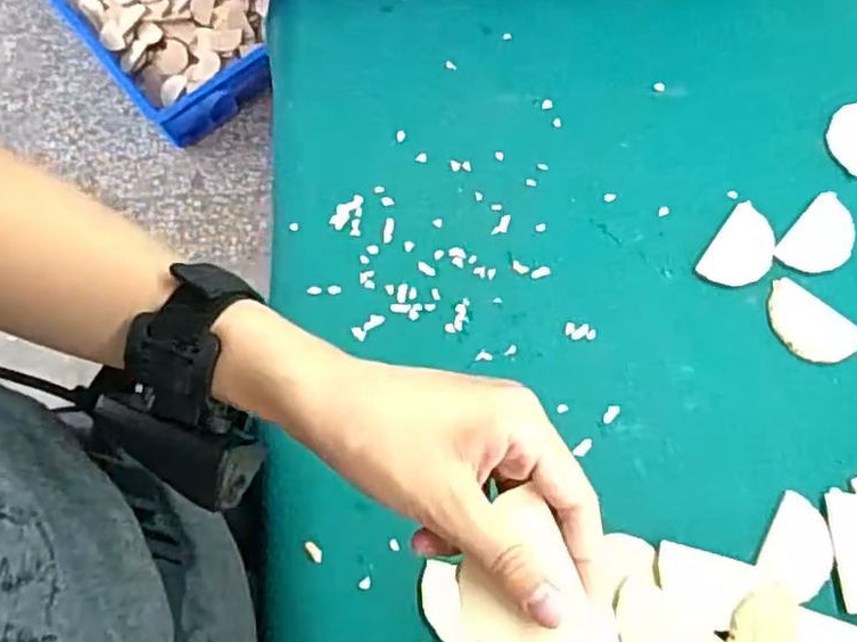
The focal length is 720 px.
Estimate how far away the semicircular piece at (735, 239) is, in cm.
54.8
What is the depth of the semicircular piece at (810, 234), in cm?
55.5
